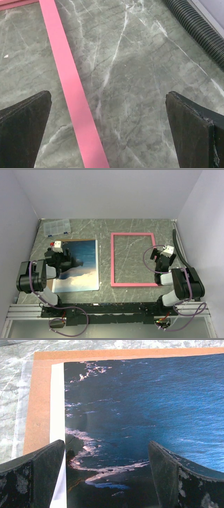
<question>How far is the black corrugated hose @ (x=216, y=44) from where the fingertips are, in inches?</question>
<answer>6.4 inches</answer>
